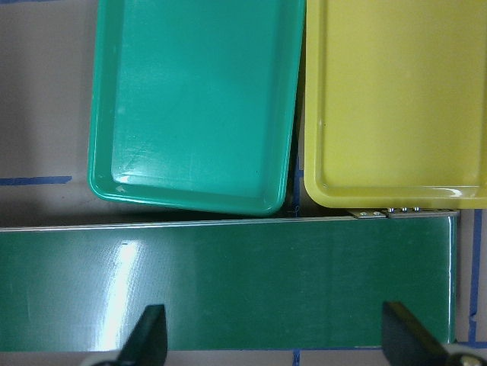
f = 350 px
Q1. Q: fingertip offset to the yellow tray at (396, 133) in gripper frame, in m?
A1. right by 0.181 m, up by 0.088 m, forward by 0.305 m

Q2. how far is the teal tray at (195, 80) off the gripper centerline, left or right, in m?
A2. left by 0.077 m

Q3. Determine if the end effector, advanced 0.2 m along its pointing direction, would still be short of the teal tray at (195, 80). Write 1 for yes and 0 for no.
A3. 1

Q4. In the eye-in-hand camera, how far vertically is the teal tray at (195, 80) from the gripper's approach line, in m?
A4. up by 0.156 m

